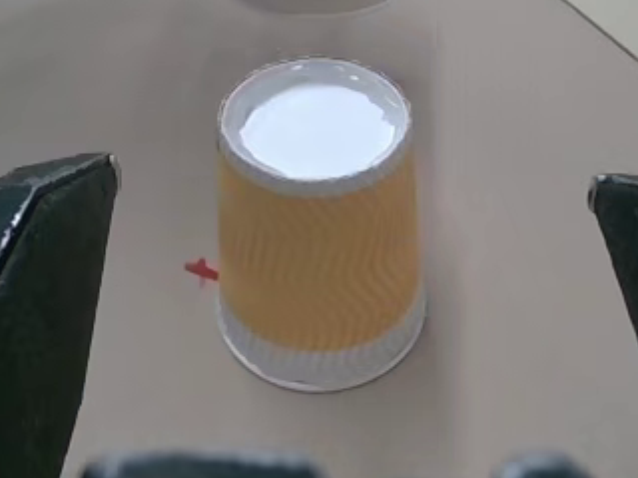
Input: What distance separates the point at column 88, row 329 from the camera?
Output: 8.9 centimeters
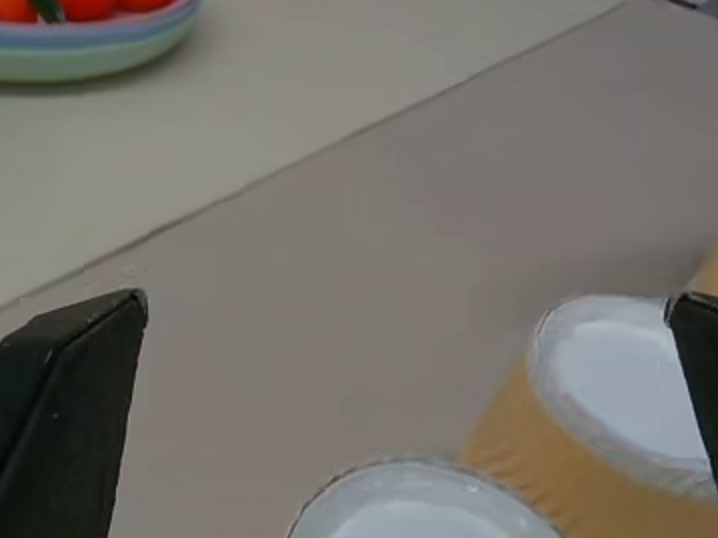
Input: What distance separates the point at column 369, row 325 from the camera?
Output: 28.9 centimeters
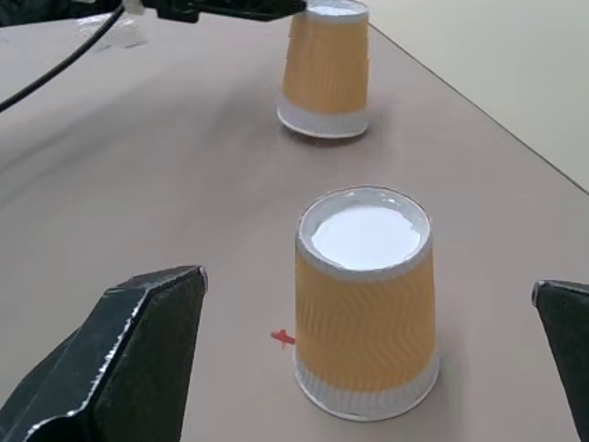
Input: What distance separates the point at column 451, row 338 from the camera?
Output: 26.6 centimeters
